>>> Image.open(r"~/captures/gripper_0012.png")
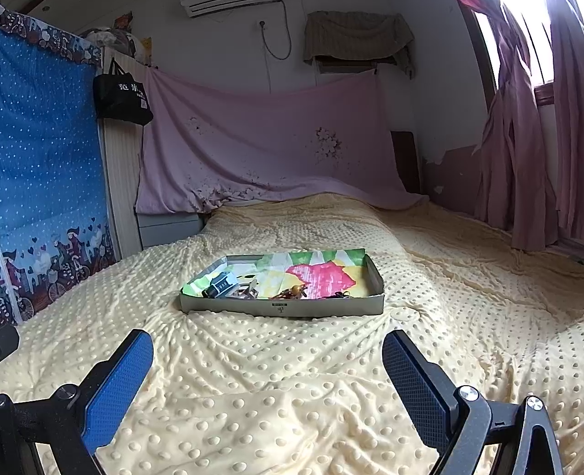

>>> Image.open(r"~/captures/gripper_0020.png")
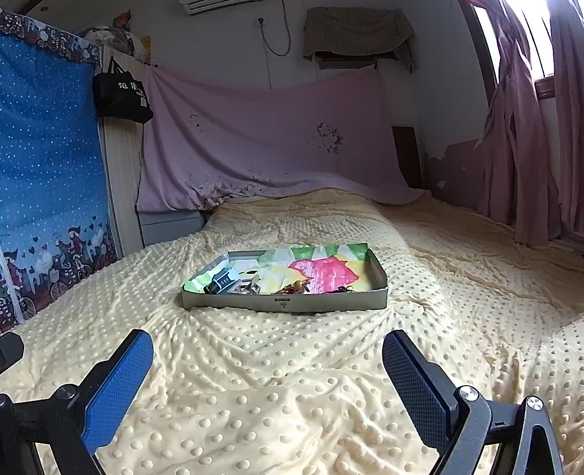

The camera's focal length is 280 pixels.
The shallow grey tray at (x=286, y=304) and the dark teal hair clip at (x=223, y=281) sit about 119 mm from each other.
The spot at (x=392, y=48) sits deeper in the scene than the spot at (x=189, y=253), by 828 mm.
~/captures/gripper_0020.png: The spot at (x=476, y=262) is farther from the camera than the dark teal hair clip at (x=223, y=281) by 226 mm.
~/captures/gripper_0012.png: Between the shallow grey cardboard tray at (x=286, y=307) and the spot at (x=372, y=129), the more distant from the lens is the spot at (x=372, y=129).
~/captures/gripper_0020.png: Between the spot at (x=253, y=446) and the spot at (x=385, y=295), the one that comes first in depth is the spot at (x=253, y=446).
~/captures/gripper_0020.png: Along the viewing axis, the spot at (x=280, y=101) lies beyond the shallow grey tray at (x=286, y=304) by 1381 mm.
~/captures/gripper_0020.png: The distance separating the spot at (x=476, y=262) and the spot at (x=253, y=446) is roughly 766 mm.
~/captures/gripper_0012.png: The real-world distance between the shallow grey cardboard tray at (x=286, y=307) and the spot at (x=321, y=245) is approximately 423 mm.
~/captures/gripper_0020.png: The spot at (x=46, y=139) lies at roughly 765 mm from the camera.
